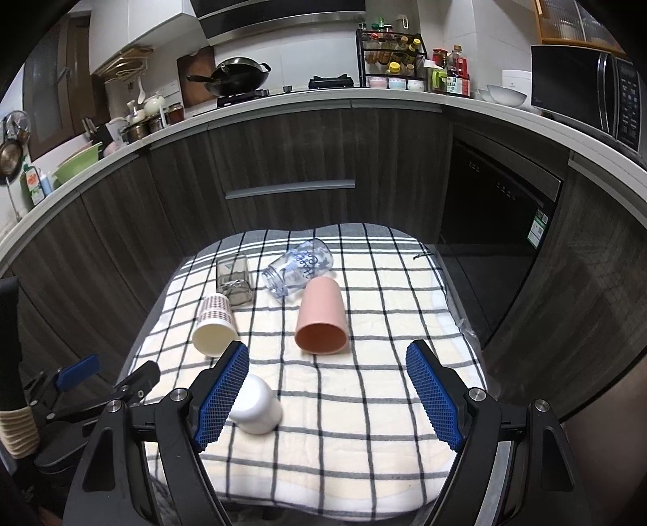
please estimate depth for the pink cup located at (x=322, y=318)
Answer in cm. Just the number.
32.0
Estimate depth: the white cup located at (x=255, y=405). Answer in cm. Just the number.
24.1
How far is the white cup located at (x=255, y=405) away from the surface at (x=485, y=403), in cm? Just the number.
24.1
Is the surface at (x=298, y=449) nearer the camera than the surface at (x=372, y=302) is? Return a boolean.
true
